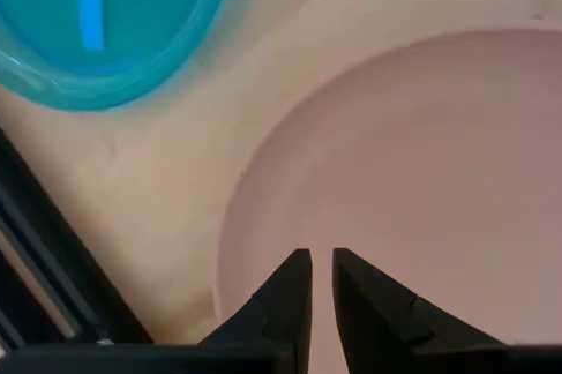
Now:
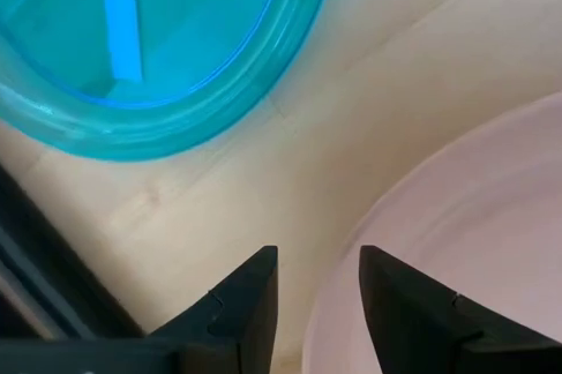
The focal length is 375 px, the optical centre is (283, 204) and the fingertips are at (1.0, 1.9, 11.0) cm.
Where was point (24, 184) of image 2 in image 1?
[13, 138]
